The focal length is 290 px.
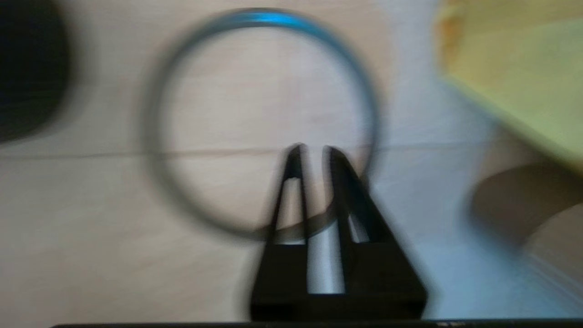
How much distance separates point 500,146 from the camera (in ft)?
1.122

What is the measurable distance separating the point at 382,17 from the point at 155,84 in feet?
0.809

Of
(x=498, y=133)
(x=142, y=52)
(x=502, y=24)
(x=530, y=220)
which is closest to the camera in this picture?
(x=502, y=24)

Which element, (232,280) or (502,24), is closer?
(502,24)

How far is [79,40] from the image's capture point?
292 millimetres

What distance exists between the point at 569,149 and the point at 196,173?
0.351 meters

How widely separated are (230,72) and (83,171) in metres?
0.201

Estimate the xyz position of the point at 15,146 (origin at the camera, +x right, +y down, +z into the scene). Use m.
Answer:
(-0.304, -0.022, 0.317)

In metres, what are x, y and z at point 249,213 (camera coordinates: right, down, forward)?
(-0.052, 0.057, 0.352)

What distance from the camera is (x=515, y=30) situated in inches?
8.67

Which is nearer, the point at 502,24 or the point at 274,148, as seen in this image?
the point at 502,24

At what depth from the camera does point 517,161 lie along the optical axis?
335 mm

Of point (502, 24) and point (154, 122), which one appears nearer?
point (502, 24)

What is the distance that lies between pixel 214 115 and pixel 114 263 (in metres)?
0.226

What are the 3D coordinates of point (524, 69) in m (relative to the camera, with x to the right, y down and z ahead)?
(0.183, -0.076, 0.228)

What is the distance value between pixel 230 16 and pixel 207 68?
0.056 metres

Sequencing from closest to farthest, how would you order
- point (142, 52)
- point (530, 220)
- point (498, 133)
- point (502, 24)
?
point (502, 24) < point (530, 220) < point (142, 52) < point (498, 133)

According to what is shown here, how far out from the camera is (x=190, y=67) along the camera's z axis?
0.304 metres

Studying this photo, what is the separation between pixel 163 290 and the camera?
1.224 ft

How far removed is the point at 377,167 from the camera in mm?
343

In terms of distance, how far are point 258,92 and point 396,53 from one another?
0.499 feet

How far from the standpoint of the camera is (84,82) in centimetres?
30.2

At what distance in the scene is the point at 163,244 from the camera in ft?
1.169
